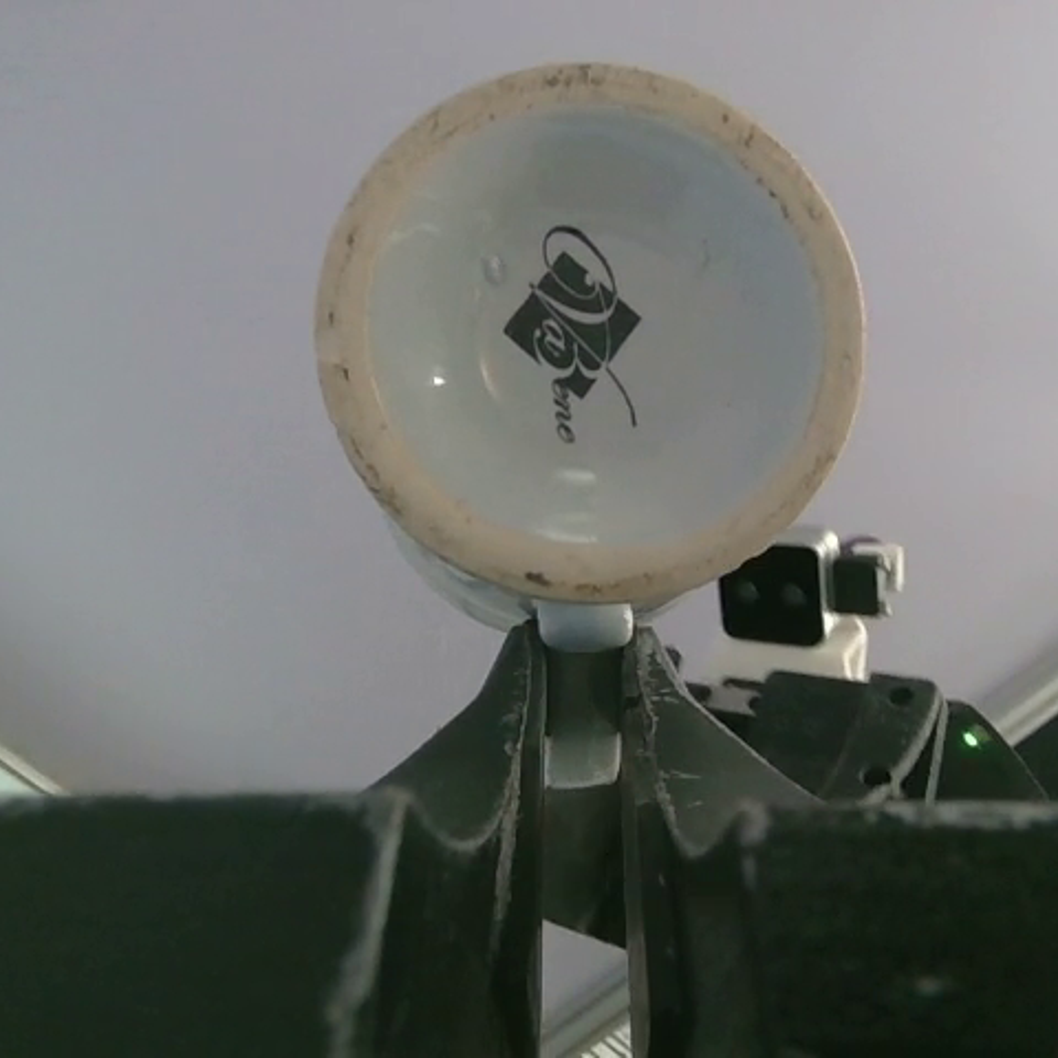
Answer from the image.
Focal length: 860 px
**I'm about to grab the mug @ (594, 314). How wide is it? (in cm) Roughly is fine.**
Best guess: 6 cm.

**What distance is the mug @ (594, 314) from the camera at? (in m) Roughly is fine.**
It's about 0.10 m away.

